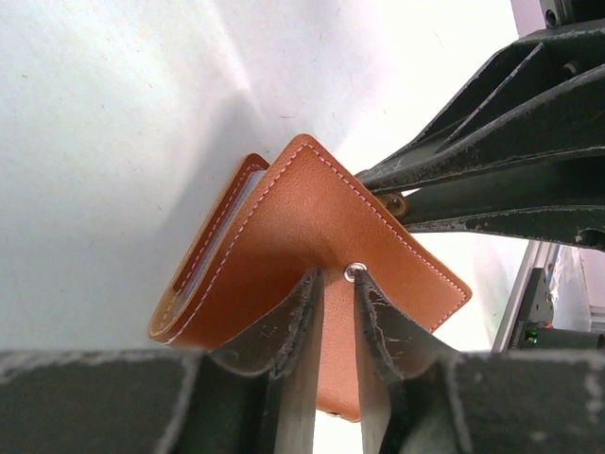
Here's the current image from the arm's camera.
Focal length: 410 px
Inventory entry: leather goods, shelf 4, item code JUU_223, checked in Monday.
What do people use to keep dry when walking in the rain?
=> An umbrella or raincoat
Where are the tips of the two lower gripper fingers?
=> They are next to the small round metal snap.
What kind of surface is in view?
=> It is a smooth, plain white surface.
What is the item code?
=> JUU_223
The brass stud @ (396, 201) and the spot at (554, 349): which is further from the camera?
=> The spot at (554, 349)
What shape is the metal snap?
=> The metal snap is round.
